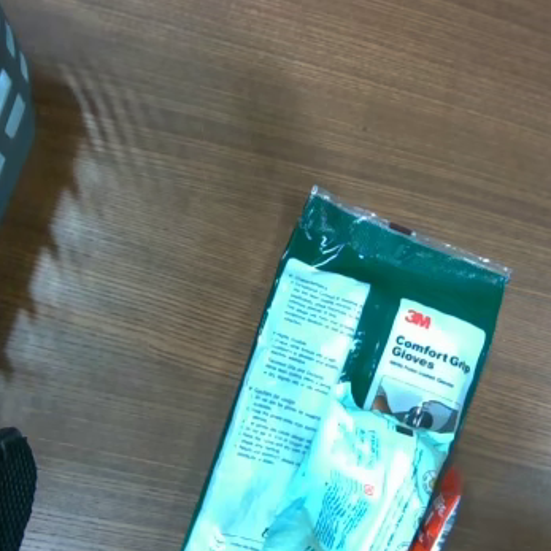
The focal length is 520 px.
Question: How much do the fingers need to go left or right to get in line with the package located at (377, 323)?
1: left by 4.3 cm 2: right by 4.3 cm
Answer: 2

Question: How much reach is still needed along the approach axis to get level with the package located at (377, 323)?
1: 78.5 cm 2: 18.6 cm 3: 9.1 cm 4: 38.3 cm
Answer: 2

